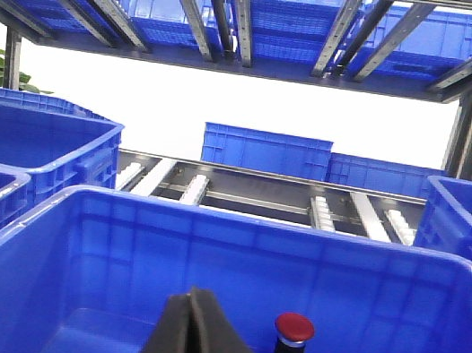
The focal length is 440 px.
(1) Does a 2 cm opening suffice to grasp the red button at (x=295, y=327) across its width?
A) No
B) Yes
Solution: A)
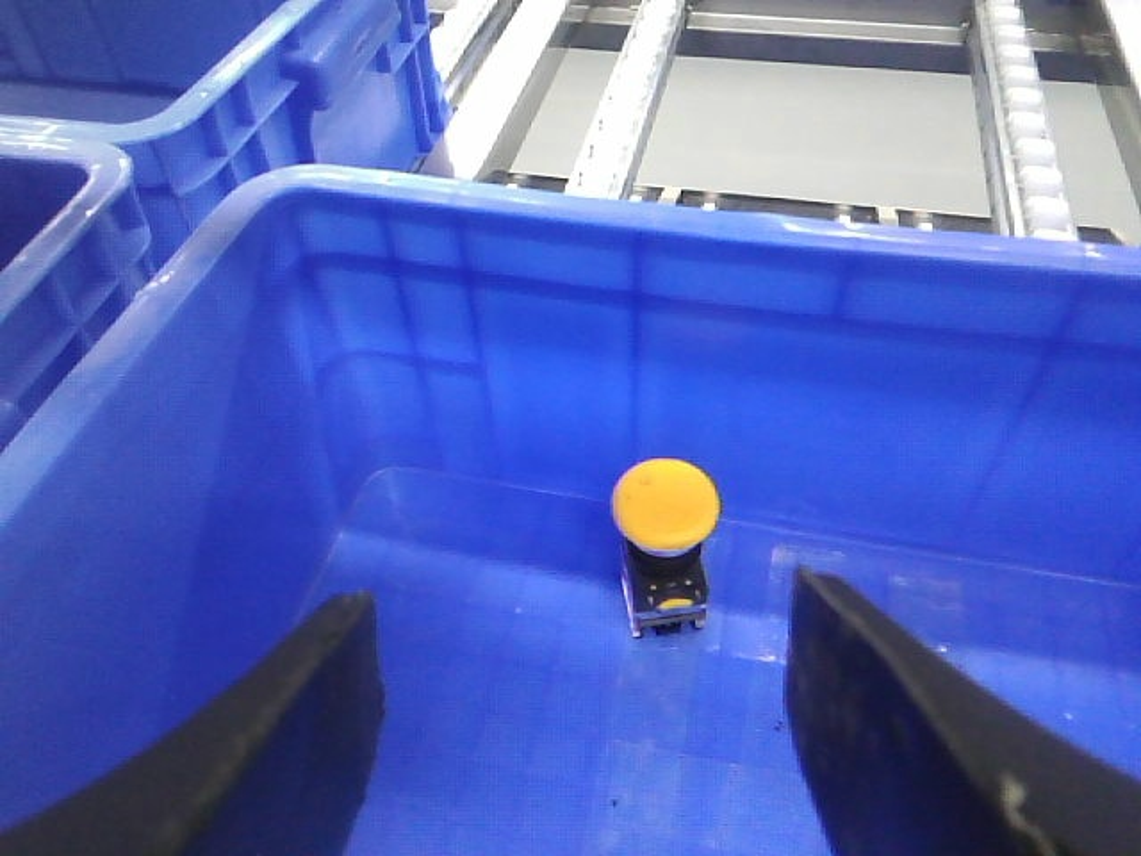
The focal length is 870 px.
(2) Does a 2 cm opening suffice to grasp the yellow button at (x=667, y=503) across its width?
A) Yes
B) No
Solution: B)
